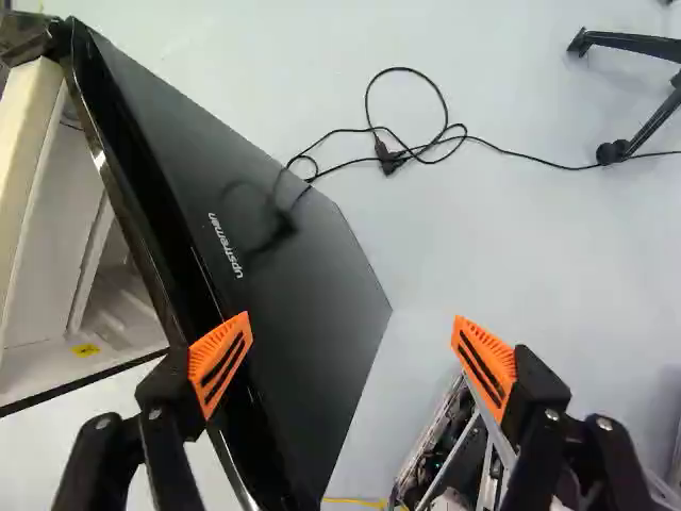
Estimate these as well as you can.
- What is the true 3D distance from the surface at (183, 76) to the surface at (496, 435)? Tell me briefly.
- Somewhere around 172.1 cm.
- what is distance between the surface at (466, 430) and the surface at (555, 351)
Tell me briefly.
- The distance is about 48.6 cm.
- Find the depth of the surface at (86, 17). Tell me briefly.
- The surface at (86, 17) sits about 130.1 cm away.
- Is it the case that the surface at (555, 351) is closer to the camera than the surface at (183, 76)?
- yes
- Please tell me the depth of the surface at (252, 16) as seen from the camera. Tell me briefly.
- Somewhere near 105.8 cm.
